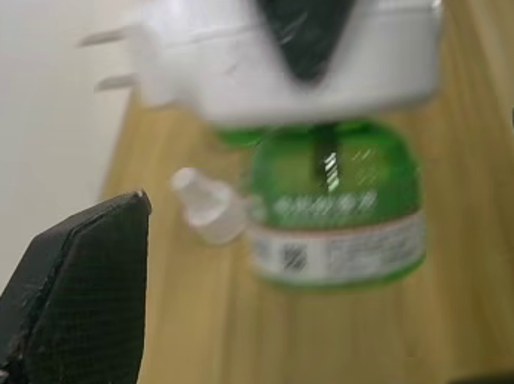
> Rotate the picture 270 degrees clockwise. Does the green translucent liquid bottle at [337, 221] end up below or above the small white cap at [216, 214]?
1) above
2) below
1) above
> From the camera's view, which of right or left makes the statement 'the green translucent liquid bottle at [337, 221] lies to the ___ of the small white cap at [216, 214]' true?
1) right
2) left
1) right
